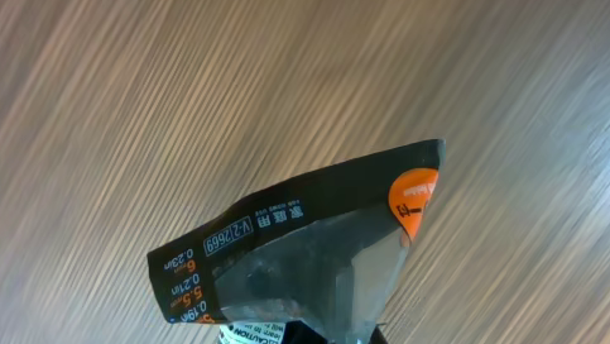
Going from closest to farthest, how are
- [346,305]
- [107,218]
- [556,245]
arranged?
[346,305]
[556,245]
[107,218]

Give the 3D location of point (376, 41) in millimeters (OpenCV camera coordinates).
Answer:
(29, -52, 165)

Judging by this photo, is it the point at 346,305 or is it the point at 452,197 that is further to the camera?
the point at 452,197

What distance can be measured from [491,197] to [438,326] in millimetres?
58

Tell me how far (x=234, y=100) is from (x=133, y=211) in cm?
6.3

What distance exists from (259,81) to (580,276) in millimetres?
154

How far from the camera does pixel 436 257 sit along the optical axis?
0.163 metres

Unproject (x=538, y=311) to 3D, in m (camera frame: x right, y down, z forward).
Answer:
(0.097, 0.058, 0.159)

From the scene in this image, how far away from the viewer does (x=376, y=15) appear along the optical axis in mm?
164

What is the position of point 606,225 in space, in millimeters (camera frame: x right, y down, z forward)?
(123, 22, 155)

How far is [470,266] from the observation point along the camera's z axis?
0.162m

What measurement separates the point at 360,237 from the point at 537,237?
123mm

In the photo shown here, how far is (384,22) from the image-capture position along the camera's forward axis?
16.4 centimetres

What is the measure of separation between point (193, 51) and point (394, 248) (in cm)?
13.4

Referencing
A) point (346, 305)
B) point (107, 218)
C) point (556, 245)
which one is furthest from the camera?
point (107, 218)

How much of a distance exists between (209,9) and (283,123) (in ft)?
0.180

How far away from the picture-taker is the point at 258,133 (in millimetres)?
170

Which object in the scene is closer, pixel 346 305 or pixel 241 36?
pixel 346 305

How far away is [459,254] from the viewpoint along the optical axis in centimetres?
16.2

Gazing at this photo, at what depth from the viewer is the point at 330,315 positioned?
0.233 feet

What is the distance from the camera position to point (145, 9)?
17.5cm

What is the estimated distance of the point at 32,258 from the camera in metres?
0.182
